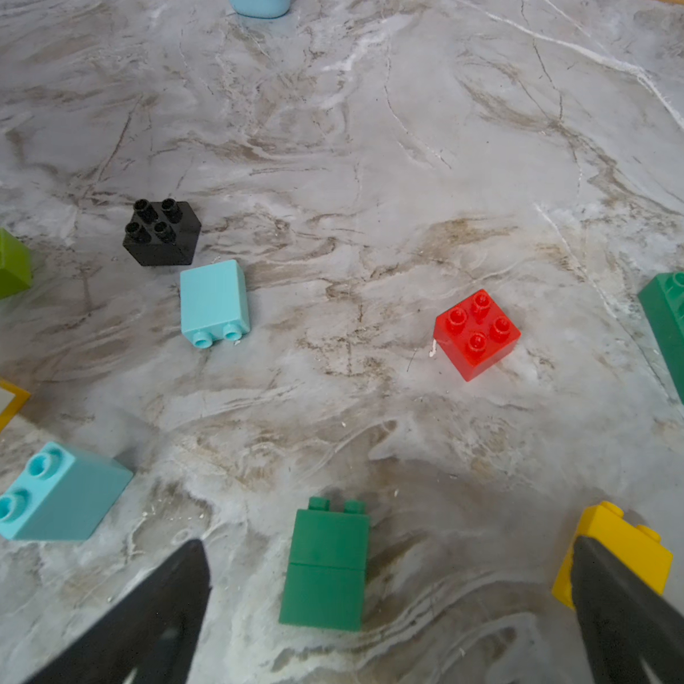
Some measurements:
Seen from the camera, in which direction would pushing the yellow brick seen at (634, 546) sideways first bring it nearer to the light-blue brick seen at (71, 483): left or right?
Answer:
left
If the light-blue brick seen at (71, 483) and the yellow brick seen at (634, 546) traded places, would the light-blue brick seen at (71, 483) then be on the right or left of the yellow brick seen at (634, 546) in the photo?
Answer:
right
